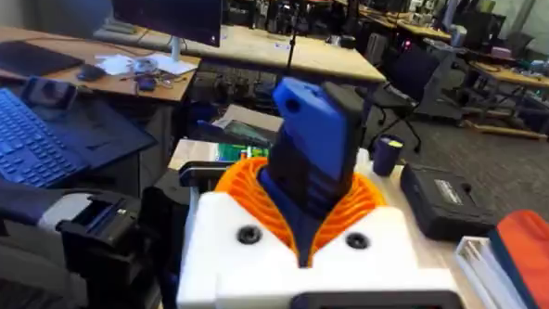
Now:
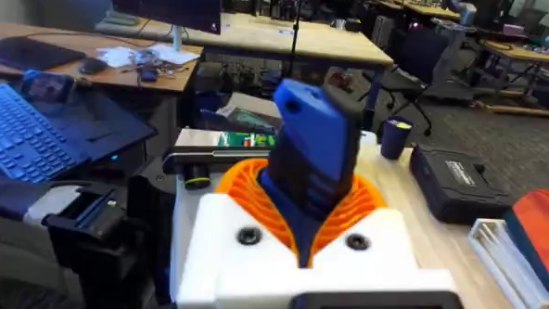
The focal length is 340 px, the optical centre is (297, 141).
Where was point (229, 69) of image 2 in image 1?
[224, 79]
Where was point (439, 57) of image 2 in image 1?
[429, 76]
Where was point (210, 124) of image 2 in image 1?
[206, 136]
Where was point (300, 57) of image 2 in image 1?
[294, 71]
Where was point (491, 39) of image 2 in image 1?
[480, 60]
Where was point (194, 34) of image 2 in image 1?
[192, 45]
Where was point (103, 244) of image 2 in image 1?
[113, 250]
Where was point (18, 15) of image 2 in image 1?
[16, 19]
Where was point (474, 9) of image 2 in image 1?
[464, 31]
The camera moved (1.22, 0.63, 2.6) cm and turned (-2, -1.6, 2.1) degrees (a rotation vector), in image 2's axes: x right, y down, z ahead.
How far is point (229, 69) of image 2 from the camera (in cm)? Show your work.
Match in image 1: (224, 79)
Lens distortion: small
With the camera's turn undone = (224, 79) rotated by (2, 1.6, -2.1) degrees = (231, 70)
Parallax in x = 231 − 229 = 2 px, too small to triangulate
Estimated depth ≈ 324.2 cm
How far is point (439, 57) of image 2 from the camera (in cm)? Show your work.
Match in image 1: (429, 76)
Lens distortion: small
With the camera's turn undone = (429, 76) rotated by (2, 1.6, -2.1) degrees = (438, 58)
Parallax in x = 438 − 439 = -1 px, too small to triangulate
Estimated depth ≈ 256.9 cm
